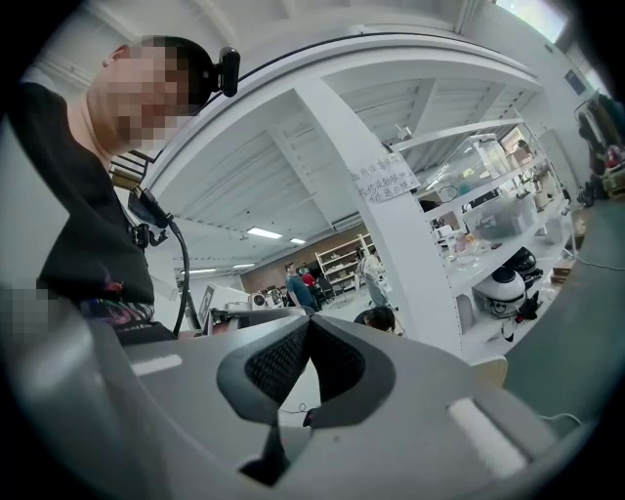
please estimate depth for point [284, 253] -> The camera is 4.388 metres from point [284, 253].
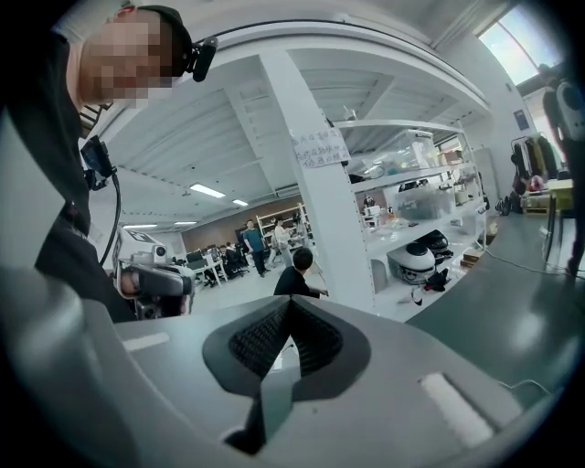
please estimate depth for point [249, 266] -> The camera is 4.591 metres from point [249, 266].
